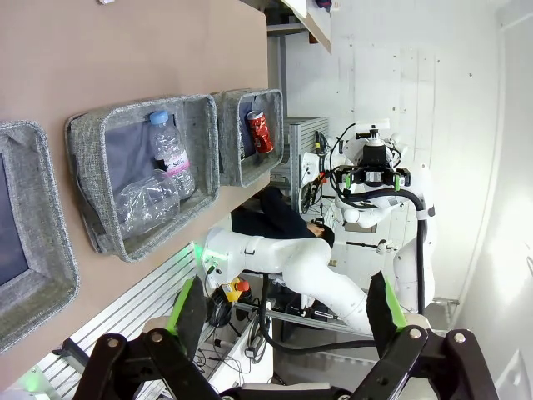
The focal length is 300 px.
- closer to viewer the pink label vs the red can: The pink label
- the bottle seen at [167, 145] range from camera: 50.5 centimetres
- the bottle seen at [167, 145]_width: 5.6 centimetres
